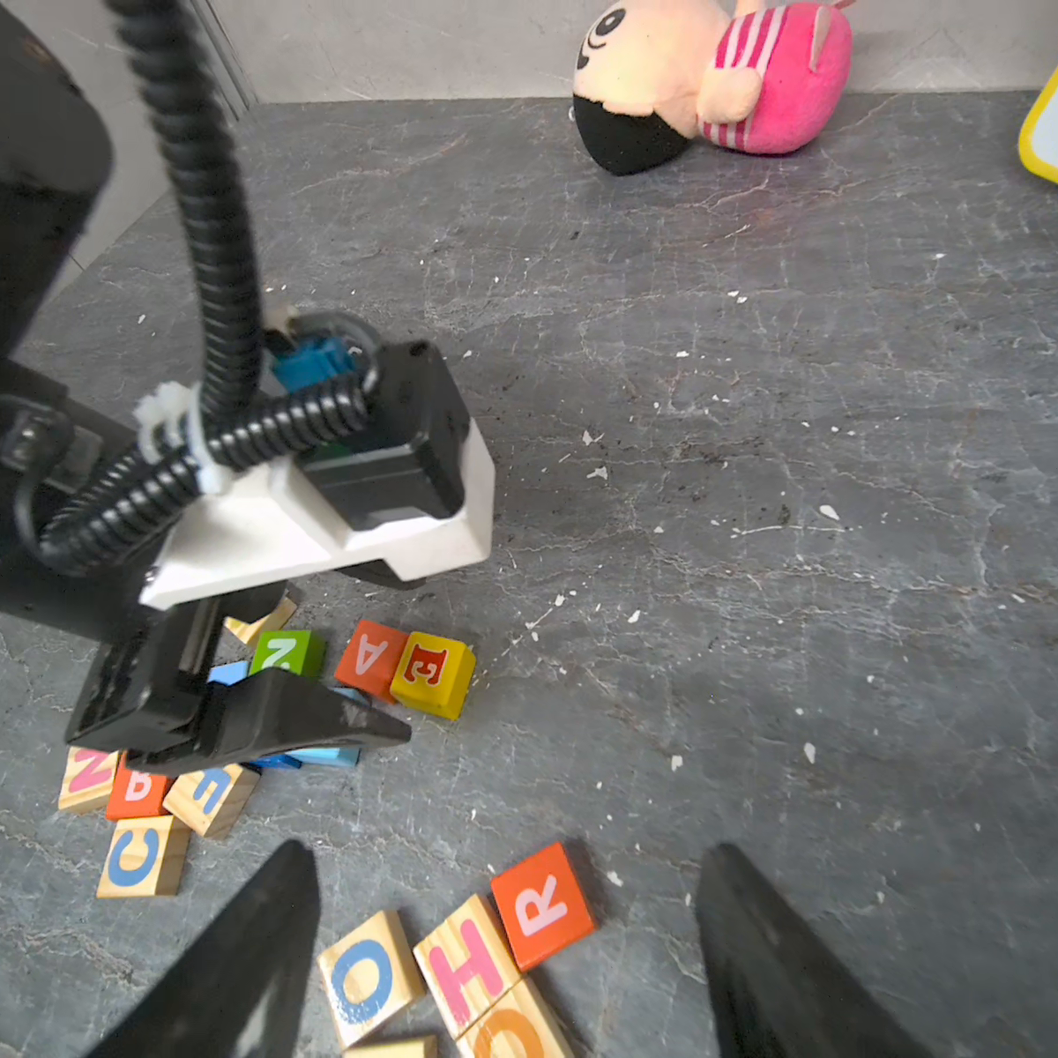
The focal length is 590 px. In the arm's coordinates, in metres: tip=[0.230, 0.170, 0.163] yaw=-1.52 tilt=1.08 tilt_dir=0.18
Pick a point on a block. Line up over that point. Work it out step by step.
Block: pixel (372, 982)
Going straight down, the gripper lands at: (614, 923)
Offset right in the picture ~ -0.087 m
Offset up in the picture ~ -0.018 m
Picture right, in the arm's axes = (cos(yaw), sin(yaw)) = (cos(-1.52), sin(-1.52)) = (0.051, -0.999)
Picture up, in the arm's axes = (-sin(yaw), cos(yaw)) = (0.999, 0.051)
Move = offset right * picture right + offset up * picture up = -0.087 * (0.051, -0.999) + (-0.018) * (0.999, 0.051) = (-0.022, 0.086) m
Target = tip + move = (0.230, 0.170) + (-0.022, 0.086) = (0.208, 0.256) m
Distance to move = sqrt((-0.022)**2 + 0.086**2) = 0.089 m
Lined up before moving (within 0.02 m)? 0.089 >= 0.02, so no
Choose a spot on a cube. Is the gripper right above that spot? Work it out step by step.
Cube: pixel (436, 666)
Going straight down, the gripper lands at: (614, 923)
Offset right in the picture ~ -0.070 m
Offset up in the picture ~ 0.091 m
Picture right, in the arm's axes = (cos(yaw), sin(yaw)) = (cos(-1.52), sin(-1.52)) = (0.051, -0.999)
Picture up, in the arm's axes = (-sin(yaw), cos(yaw)) = (0.999, 0.051)
Move = offset right * picture right + offset up * picture up = -0.070 * (0.051, -0.999) + 0.091 * (0.999, 0.051) = (0.087, 0.075) m
Target = tip + move = (0.230, 0.170) + (0.087, 0.075) = (0.317, 0.245) m
Distance to move = sqrt(0.087**2 + 0.075**2) = 0.115 m
Lined up (within 0.02 m)? 0.115 >= 0.02, so no
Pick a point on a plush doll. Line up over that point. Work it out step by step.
Plush doll: pixel (678, 75)
Going straight down, the gripper lands at: (614, 923)
Offset right in the picture ~ 0.084 m
Offset up in the picture ~ 0.429 m
Picture right, in the arm's axes = (cos(yaw), sin(yaw)) = (cos(-1.52), sin(-1.52)) = (0.051, -0.999)
Picture up, in the arm's axes = (-sin(yaw), cos(yaw)) = (0.999, 0.051)
Move = offset right * picture right + offset up * picture up = 0.084 * (0.051, -0.999) + 0.429 * (0.999, 0.051) = (0.433, -0.062) m
Target = tip + move = (0.230, 0.170) + (0.433, -0.062) = (0.663, 0.108) m
Distance to move = sqrt(0.433**2 + (-0.062)**2) = 0.437 m
Lined up before moving (within 0.02 m)? 0.437 >= 0.02, so no
